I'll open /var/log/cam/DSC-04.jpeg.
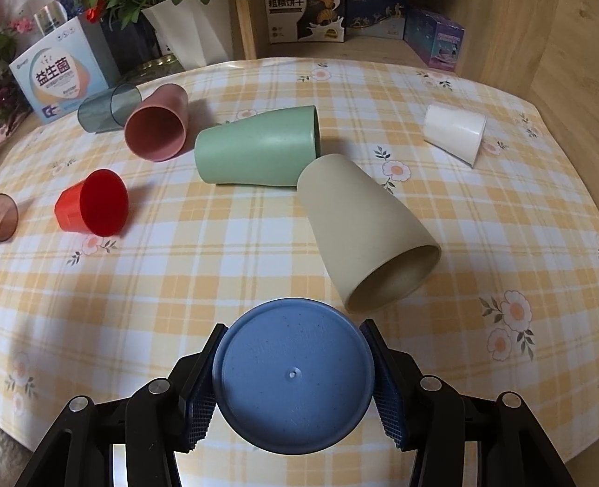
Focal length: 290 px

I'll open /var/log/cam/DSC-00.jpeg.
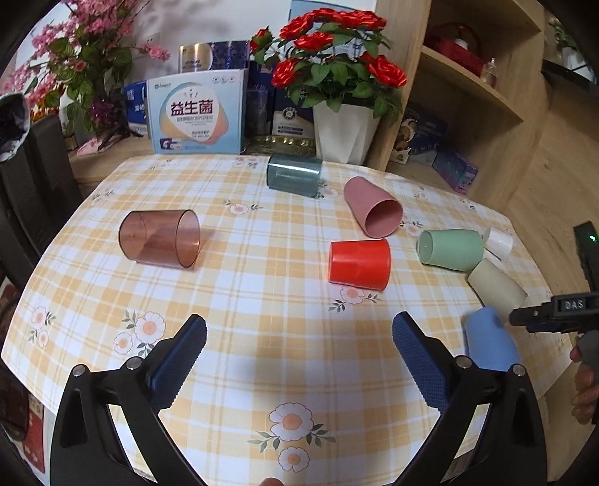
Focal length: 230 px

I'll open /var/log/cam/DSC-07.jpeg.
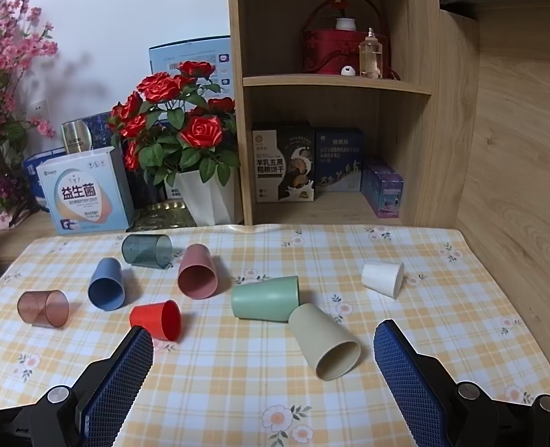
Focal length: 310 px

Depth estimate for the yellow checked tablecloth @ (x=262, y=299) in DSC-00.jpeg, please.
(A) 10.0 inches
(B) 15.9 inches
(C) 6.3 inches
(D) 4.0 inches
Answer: (A) 10.0 inches
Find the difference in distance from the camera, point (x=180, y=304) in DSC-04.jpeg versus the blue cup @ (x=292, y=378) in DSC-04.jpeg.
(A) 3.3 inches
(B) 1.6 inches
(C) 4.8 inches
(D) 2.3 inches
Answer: (C) 4.8 inches
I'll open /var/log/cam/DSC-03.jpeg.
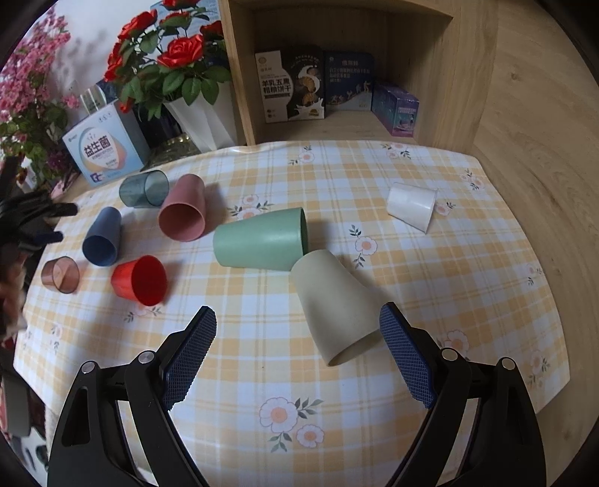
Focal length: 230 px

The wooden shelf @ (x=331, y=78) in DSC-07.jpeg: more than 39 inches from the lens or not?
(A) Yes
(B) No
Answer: (B) No
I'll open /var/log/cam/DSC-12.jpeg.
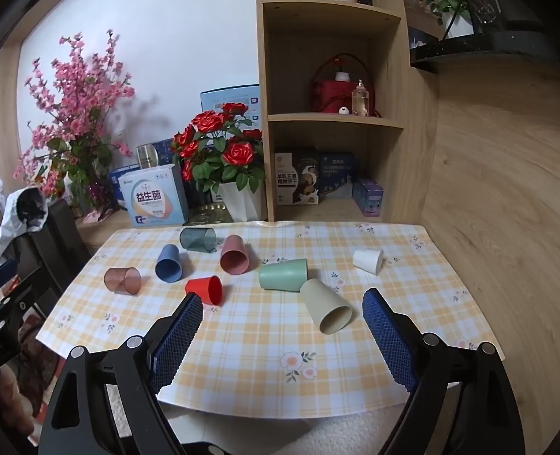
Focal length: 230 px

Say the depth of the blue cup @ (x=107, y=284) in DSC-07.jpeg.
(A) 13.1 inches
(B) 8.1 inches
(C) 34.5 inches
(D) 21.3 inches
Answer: (D) 21.3 inches
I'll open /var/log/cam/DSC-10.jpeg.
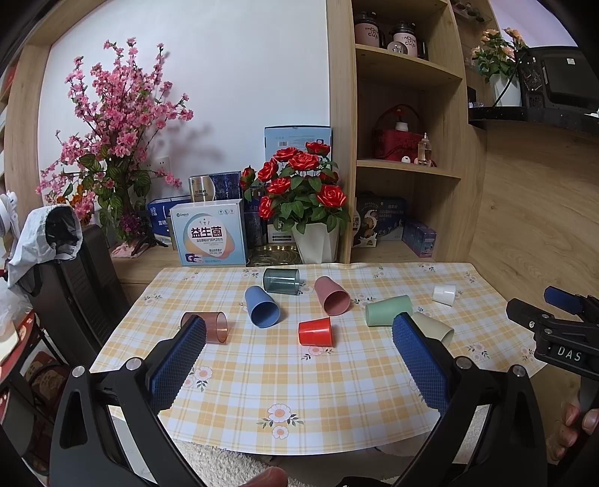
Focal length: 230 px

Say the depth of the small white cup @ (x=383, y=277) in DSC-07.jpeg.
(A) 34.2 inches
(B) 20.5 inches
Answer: (B) 20.5 inches
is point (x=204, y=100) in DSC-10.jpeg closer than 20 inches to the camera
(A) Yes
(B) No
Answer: (B) No
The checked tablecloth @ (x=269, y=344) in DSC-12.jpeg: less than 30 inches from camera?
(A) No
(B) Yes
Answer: (B) Yes
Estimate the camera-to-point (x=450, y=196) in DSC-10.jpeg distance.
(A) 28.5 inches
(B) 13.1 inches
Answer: (A) 28.5 inches
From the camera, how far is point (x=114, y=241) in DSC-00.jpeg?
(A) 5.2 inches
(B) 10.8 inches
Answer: (B) 10.8 inches
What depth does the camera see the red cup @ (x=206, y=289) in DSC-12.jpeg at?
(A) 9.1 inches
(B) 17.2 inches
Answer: (B) 17.2 inches
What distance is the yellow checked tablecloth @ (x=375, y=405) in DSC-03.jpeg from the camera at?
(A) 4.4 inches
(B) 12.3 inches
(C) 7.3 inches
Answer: (C) 7.3 inches
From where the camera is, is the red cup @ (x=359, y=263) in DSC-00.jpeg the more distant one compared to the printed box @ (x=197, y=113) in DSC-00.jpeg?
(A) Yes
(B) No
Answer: (B) No
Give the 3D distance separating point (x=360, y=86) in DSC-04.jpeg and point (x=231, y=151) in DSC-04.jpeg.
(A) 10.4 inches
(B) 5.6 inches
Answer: (A) 10.4 inches
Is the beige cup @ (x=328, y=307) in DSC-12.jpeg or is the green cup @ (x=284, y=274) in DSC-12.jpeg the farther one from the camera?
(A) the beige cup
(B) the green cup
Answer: (B) the green cup
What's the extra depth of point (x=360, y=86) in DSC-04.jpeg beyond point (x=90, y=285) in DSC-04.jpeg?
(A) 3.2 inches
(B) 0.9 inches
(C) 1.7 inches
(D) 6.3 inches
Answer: (D) 6.3 inches
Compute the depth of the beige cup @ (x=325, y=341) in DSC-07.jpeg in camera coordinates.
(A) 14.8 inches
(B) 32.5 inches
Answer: (A) 14.8 inches
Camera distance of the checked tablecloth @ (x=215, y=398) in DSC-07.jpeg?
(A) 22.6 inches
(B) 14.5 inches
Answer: (B) 14.5 inches
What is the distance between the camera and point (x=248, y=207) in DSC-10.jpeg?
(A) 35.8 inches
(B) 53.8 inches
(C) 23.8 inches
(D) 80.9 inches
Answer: (A) 35.8 inches
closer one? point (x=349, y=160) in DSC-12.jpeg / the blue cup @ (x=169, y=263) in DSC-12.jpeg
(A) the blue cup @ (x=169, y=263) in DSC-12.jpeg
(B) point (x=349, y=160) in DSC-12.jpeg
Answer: (A) the blue cup @ (x=169, y=263) in DSC-12.jpeg
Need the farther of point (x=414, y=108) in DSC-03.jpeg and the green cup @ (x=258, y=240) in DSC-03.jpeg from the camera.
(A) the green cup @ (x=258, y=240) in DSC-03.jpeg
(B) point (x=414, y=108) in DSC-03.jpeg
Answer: (B) point (x=414, y=108) in DSC-03.jpeg
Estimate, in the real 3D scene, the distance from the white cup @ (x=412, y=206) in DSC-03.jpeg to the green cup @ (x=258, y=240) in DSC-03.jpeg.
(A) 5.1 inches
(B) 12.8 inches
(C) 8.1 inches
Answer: (C) 8.1 inches
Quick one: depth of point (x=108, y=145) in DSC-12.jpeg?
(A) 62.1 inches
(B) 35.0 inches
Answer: (B) 35.0 inches
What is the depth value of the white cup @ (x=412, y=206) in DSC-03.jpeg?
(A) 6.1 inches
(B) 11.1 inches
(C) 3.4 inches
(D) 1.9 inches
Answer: (B) 11.1 inches
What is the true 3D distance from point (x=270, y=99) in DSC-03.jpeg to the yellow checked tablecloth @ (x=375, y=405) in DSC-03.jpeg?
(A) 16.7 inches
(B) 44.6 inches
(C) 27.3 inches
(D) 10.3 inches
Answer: (C) 27.3 inches
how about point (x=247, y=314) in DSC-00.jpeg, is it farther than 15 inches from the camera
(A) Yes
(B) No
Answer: (B) No
